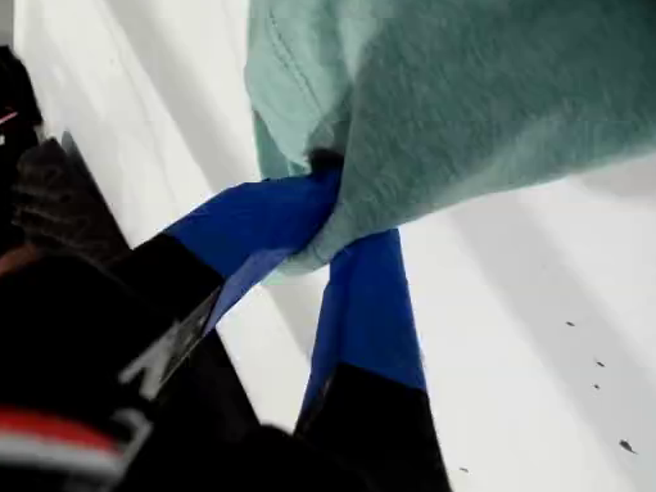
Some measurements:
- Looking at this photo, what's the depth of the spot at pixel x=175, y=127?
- I'd estimate 46.9 cm.
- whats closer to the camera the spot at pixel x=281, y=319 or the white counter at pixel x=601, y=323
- The white counter at pixel x=601, y=323, I think.
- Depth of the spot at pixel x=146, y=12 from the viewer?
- Maybe 43.3 cm.
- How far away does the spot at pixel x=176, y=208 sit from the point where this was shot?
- 52.8 cm or so.
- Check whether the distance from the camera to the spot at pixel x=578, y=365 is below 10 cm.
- No
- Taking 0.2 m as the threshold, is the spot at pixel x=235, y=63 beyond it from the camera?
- Yes
